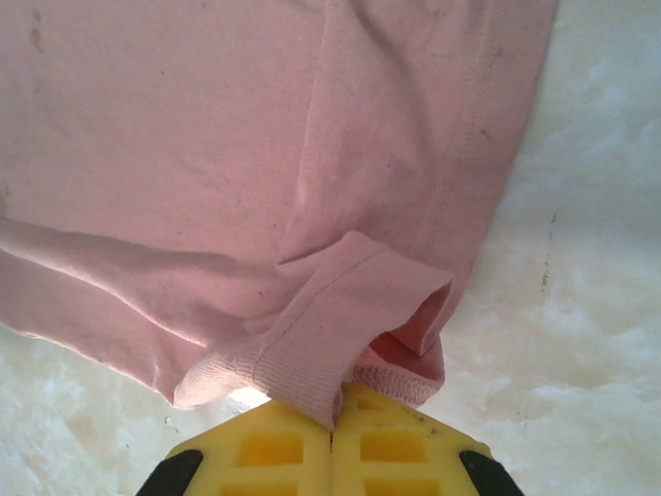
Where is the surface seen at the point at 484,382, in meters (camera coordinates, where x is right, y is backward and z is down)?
(0.065, -0.170, 0.055)

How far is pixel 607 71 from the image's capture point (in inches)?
5.90

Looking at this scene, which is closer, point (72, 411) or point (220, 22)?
point (220, 22)

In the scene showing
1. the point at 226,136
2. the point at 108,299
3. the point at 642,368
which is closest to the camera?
the point at 642,368

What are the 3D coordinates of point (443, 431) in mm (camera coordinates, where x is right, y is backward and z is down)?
(19, -69, 30)

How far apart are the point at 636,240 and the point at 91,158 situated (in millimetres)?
289

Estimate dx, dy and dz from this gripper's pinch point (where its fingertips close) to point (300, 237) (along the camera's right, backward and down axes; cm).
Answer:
(-1.5, -10.0, -4.3)

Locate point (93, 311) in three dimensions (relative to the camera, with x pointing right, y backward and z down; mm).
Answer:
(-151, -257, 38)

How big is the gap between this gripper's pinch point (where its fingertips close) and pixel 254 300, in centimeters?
12.0

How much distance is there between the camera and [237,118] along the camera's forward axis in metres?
0.212

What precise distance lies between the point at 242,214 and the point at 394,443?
161 millimetres

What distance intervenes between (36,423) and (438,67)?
1.127 ft

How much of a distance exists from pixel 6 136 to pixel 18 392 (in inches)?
7.29

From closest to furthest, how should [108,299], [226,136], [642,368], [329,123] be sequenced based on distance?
[642,368]
[329,123]
[226,136]
[108,299]

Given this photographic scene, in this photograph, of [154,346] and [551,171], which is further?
[154,346]

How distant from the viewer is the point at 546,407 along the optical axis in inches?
6.33

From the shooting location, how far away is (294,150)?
19.9 centimetres

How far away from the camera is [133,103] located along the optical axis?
0.789ft

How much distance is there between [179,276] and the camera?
0.224 meters

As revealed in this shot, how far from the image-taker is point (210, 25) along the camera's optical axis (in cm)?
21.9

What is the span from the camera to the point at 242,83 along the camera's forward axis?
21.1 centimetres

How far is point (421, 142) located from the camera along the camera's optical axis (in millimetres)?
174

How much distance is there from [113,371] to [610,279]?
0.891 feet

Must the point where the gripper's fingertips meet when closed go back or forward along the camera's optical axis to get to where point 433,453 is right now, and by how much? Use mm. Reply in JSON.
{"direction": "back", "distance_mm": 30}

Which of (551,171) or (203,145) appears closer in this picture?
(551,171)

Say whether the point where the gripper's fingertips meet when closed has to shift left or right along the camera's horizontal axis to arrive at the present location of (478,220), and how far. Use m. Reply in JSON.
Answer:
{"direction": "right", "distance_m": 0.061}

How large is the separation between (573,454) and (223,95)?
230 millimetres
